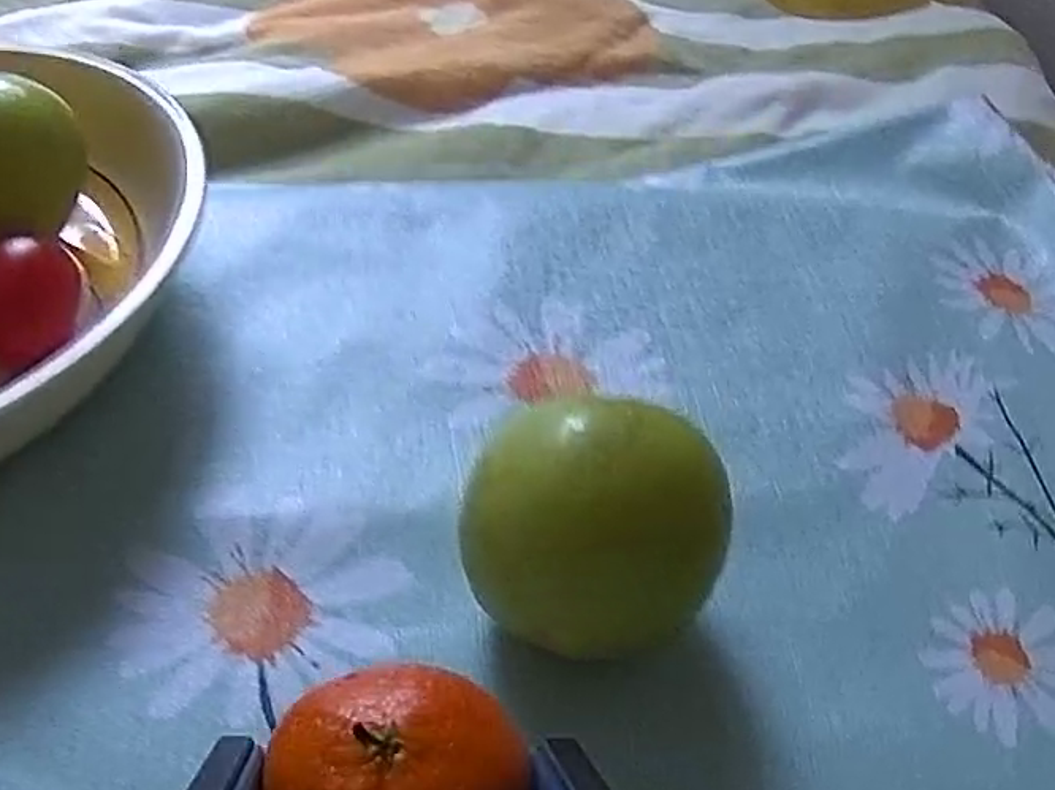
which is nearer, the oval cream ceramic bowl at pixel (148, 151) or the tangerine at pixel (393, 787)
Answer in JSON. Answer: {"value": "tangerine"}
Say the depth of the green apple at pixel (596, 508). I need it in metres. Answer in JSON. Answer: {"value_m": 0.208}
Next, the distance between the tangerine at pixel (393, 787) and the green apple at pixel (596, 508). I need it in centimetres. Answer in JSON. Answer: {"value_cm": 9.7}
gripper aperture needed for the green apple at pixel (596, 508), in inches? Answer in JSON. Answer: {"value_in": 2.0}
